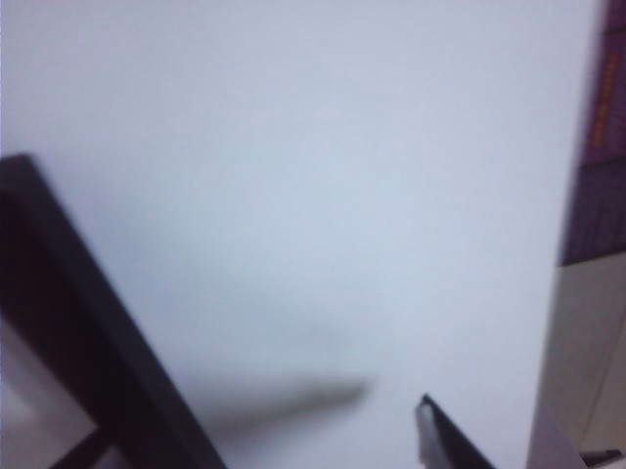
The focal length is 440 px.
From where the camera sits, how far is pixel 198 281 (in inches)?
3.64

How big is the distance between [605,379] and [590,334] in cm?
25.6

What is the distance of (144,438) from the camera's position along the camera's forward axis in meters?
0.092

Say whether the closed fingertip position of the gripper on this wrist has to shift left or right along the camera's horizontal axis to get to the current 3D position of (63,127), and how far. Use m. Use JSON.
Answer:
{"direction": "left", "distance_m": 0.030}

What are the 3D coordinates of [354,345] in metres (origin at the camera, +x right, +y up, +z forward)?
(0.008, -0.025, 0.101)

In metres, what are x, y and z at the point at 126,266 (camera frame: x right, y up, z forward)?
(-0.038, -0.006, 0.087)

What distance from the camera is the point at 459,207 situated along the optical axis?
3.63 inches

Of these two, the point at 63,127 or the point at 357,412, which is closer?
the point at 63,127

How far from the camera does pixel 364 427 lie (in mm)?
114

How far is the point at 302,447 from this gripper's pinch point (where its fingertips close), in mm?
22

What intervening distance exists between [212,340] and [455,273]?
0.056 meters

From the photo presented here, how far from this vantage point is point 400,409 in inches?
4.51

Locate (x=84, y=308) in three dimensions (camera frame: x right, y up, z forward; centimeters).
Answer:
(-4.5, -1.4, 8.6)

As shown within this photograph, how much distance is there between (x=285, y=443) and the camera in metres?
0.108

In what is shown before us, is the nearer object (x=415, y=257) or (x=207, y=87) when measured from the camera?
(x=207, y=87)

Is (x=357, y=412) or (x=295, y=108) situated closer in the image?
(x=295, y=108)

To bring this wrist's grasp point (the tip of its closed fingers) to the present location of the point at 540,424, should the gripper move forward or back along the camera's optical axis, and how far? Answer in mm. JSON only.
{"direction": "forward", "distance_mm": 825}

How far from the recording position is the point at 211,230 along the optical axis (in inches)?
3.48

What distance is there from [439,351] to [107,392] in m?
0.075

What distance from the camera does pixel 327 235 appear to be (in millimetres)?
87

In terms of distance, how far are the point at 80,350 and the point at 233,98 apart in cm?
5.8

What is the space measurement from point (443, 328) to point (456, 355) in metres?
0.010

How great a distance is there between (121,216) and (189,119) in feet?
0.078

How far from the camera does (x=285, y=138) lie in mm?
77

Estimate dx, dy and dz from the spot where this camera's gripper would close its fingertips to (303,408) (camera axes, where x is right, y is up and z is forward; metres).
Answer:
(0.005, -0.003, 0.010)
